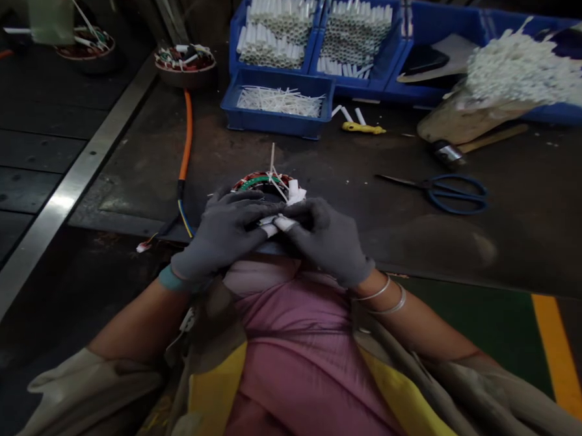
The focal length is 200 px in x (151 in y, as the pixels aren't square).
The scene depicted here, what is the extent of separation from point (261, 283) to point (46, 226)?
39.5 centimetres

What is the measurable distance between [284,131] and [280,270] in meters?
0.371

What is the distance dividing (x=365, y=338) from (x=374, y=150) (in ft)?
1.332

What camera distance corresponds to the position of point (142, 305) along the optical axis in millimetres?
219

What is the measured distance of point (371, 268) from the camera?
25.9cm

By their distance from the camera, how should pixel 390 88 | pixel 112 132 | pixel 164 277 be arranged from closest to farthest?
pixel 164 277 → pixel 112 132 → pixel 390 88

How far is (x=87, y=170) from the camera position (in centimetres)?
32.9

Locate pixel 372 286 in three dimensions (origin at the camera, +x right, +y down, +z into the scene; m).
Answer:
(0.094, 0.107, 0.254)

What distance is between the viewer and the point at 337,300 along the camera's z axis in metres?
0.394

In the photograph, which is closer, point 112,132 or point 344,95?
point 112,132

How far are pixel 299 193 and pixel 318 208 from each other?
0.072 metres

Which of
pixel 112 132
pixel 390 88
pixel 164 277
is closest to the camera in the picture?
pixel 164 277

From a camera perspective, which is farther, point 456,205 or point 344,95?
point 344,95

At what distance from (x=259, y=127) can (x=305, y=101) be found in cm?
13.1

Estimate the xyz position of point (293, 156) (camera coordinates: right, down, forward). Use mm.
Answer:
(3, -161, 395)

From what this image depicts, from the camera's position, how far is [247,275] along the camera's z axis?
0.432m

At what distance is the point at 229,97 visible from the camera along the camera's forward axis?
0.347 meters

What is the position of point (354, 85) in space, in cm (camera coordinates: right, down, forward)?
(12.2, -34.3, 39.7)

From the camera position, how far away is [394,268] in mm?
351

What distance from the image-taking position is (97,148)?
0.340 meters

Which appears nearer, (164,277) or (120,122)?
(164,277)

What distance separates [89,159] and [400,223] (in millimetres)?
582

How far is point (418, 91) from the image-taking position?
42.9 cm
